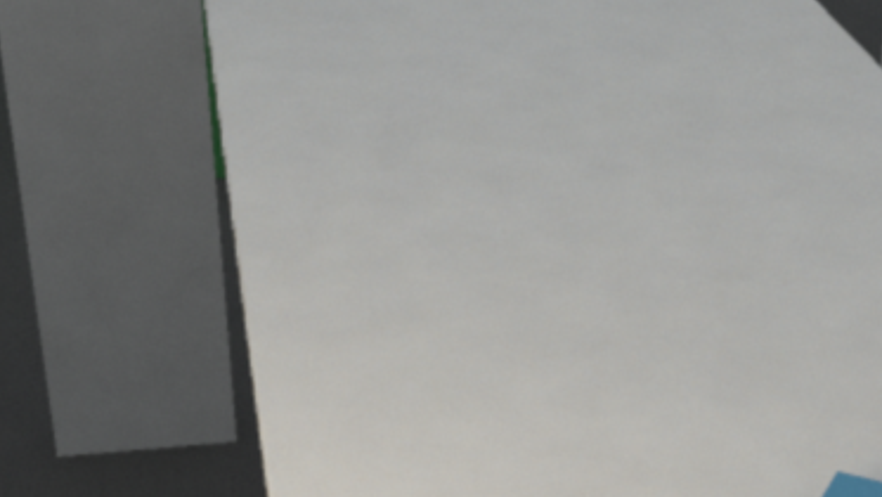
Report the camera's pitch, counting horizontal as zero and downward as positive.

~26°

